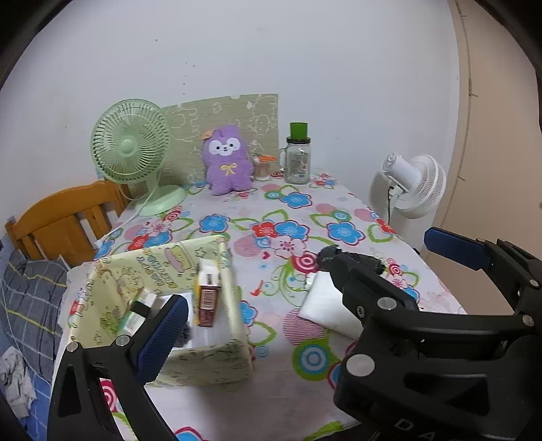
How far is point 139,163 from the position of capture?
39.8cm

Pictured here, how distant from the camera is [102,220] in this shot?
60.8cm

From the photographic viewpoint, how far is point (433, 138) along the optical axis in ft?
2.539

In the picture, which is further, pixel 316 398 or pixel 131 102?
pixel 131 102

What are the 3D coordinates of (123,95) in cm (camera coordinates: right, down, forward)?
(-48.5, -45.9, 42.4)

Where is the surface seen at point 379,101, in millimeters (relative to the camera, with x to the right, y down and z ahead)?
(434, -549, 636)

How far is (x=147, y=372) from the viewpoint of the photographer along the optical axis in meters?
0.060

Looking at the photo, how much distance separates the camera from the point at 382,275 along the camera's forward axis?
1.043 ft

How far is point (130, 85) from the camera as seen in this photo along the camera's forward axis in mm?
413

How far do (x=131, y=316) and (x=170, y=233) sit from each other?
10.38 inches

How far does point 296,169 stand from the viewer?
59.7 centimetres

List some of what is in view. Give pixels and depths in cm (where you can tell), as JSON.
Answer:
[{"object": "pale yellow fabric box", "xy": [210, 363], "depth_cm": 14.5}, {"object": "purple plush toy", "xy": [227, 159], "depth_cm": 55.3}, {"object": "green lid", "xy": [298, 131], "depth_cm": 53.8}, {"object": "small orange-lidded pot", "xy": [262, 168], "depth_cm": 62.9}, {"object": "green desk fan", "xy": [130, 146], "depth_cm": 35.6}, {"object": "wooden headboard", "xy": [67, 220]}]

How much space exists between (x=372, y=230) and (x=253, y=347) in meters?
0.345

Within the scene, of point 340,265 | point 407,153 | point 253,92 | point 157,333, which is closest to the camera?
point 157,333

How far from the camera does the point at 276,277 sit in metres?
0.328

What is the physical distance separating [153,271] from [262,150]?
564 millimetres

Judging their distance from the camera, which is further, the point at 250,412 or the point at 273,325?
the point at 273,325

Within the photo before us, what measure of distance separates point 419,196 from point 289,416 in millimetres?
799
